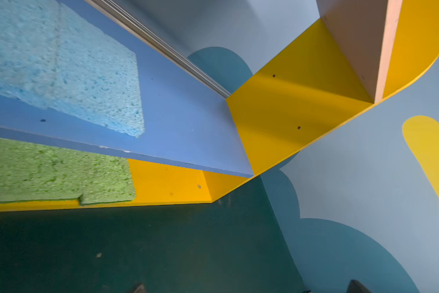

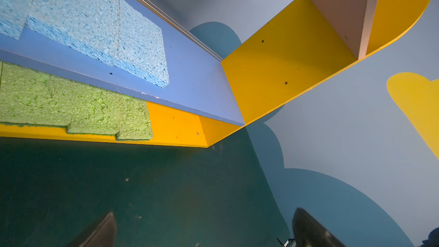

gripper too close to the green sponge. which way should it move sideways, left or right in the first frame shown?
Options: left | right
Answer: right
